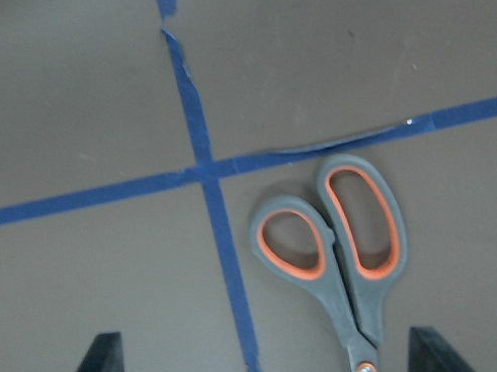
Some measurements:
[request] What's the left-right separation from the fingertips to the scissors at pixel (350, 289)?
[reply] 2 in to the right, approximately.
[request] Does the TCP fall short of the scissors at pixel (350, 289) after 2 in along its heading?
[reply] yes
